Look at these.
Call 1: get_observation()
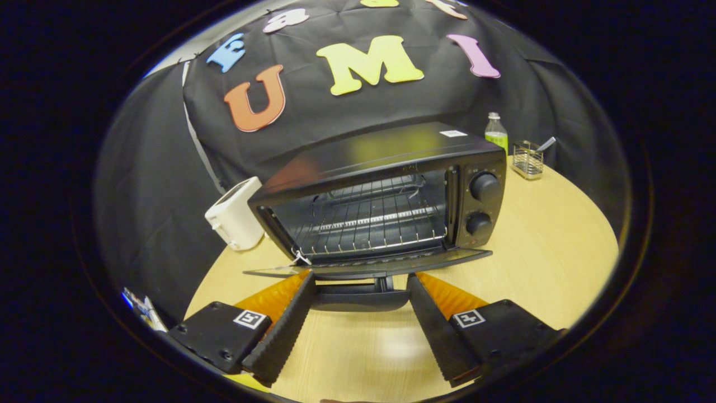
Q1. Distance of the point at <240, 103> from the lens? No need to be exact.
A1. 50cm

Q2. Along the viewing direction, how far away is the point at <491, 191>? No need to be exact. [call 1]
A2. 16cm

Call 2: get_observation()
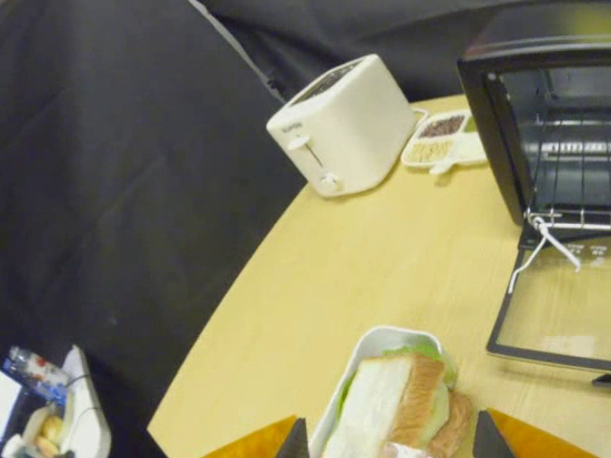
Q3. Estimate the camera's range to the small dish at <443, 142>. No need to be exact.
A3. 45cm

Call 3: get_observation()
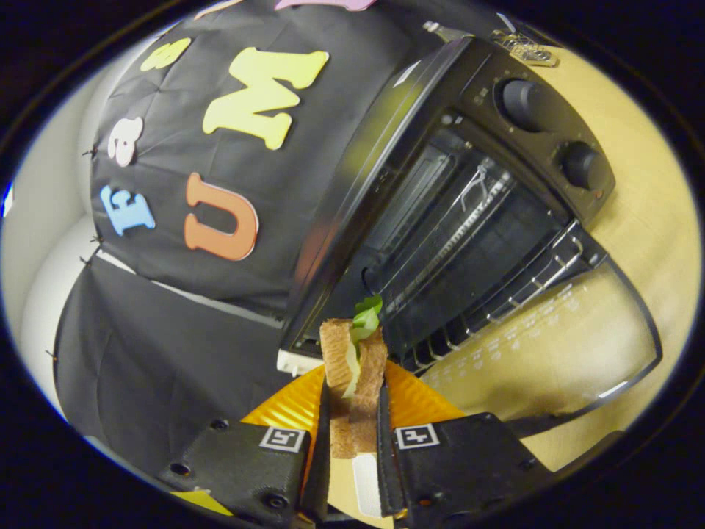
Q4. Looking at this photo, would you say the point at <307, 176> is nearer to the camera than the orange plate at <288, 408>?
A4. no

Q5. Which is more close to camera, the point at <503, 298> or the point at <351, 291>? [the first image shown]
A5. the point at <351, 291>

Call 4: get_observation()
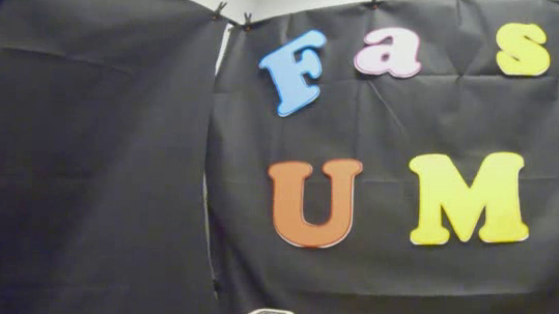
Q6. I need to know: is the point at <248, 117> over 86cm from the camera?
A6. yes

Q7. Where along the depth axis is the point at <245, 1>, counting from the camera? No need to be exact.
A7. 162cm

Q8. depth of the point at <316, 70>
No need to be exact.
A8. 121cm

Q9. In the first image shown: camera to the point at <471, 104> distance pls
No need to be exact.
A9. 47cm

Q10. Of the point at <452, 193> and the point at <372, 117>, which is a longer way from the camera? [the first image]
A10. the point at <372, 117>

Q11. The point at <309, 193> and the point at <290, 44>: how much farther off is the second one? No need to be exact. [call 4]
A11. 26cm

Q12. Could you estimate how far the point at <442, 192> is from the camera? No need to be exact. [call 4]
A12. 87cm

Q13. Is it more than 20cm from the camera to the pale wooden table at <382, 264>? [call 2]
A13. yes

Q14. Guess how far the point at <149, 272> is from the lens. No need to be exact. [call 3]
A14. 86cm

